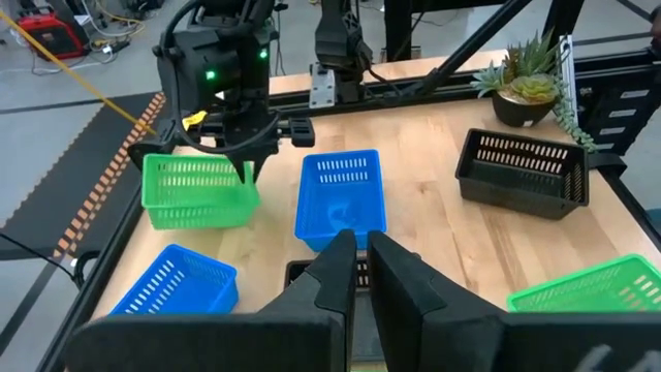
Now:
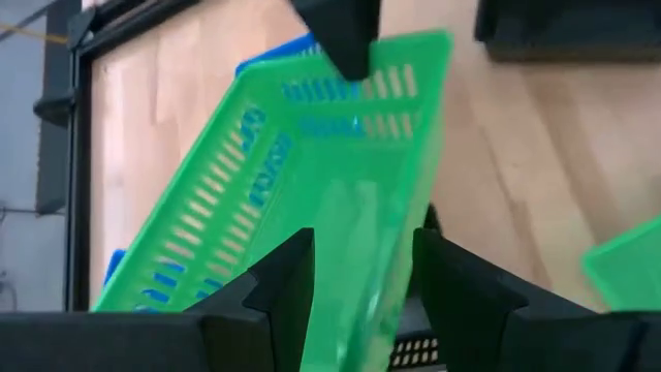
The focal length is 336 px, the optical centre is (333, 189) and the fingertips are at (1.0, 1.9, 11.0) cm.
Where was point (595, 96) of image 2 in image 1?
[520, 229]
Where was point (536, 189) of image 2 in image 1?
[483, 274]
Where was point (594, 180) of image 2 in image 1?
[519, 276]
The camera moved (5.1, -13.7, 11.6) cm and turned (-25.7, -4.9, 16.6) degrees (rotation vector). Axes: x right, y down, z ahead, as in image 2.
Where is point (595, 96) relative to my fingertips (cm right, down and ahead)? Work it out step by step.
Same point in image 1: (520, 229)
Lens distortion: small
With the camera's turn undone = (520, 229) rotated by (25.7, 4.9, -16.6) degrees = (560, 3)
Disparity in y = 3 − 96 = -93 px
Pixels from centre = 3 − 189 = -186 px
Depth = (focal length × move down − pixels from centre × move ahead) / disparity = (336 × (-13.7) − (-186) × 11.6) / (-93) = (-4603.2 − (-2157.6)) / (-93) = -2445.6 / (-93) = 26.3 cm
Right of the camera ≈ 20.9 cm
Down from the camera ≈ -7.3 cm
Offset = (right, down, depth) − fingertips = (20.9, -7.3, 26.3) − (1.0, 1.9, 11.0) = (19.9, -9.2, 15.3) cm
Between the fingers? no
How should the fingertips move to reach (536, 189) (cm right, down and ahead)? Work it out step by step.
Same point in image 1: (483, 274)
Lens distortion: small
With the camera's turn undone = (483, 274) rotated by (25.7, 4.9, -16.6) degrees = (519, 69)
Disparity in y = 69 − 189 = -120 px
Pixels from centre = 69 − 189 = -120 px
Depth = (focal length × move down − pixels from centre × move ahead) / disparity = (336 × (-13.7) − (-120) × 11.6) / (-120) = (-4603.2 − (-1392)) / (-120) = -3211.2 / (-120) = 26.8 cm
Right of the camera ≈ 16.4 cm
Down from the camera ≈ 0.0 cm
Offset = (right, down, depth) − fingertips = (16.4, 0.0, 26.8) − (1.0, 1.9, 11.0) = (15.4, -1.9, 15.8) cm
Between the fingers? no
